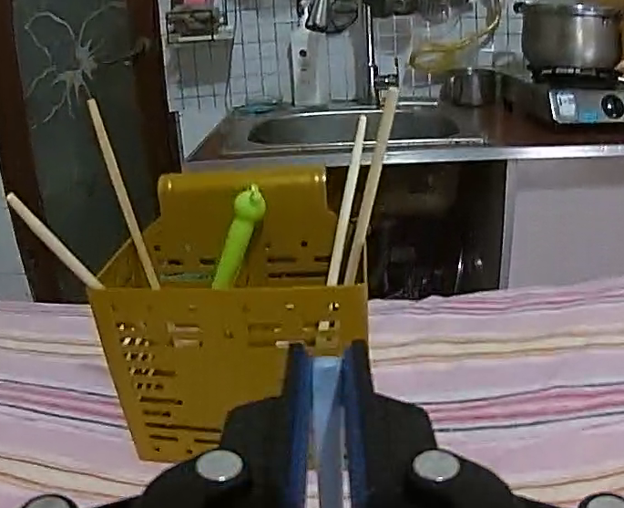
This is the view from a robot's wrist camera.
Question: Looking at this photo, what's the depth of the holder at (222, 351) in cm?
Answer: about 29.8 centimeters

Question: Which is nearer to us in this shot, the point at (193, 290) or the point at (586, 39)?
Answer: the point at (193, 290)

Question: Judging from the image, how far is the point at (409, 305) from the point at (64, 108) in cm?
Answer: about 149.8 centimeters

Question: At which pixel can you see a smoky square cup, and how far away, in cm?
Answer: I can't spot any smoky square cup.

